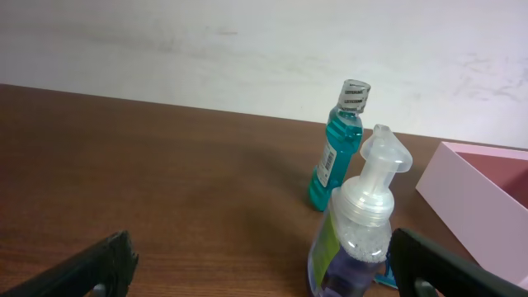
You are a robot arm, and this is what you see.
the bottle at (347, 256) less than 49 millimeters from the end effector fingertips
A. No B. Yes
A
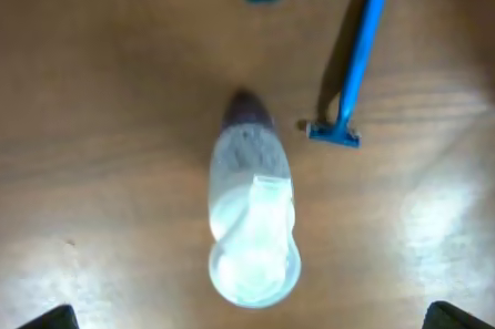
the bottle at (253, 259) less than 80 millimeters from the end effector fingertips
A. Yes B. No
A
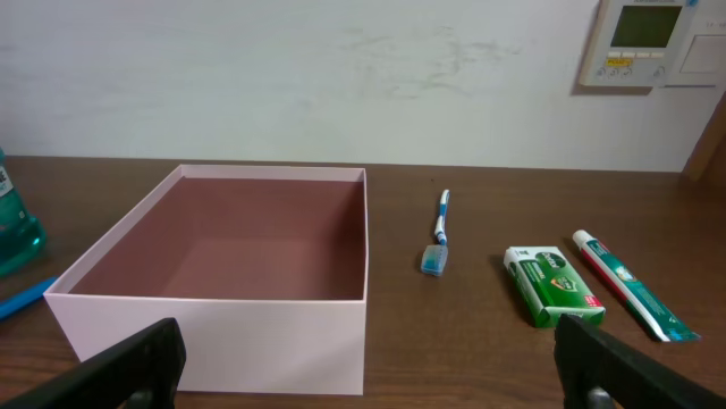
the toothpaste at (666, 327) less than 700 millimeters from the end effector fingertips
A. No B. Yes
B
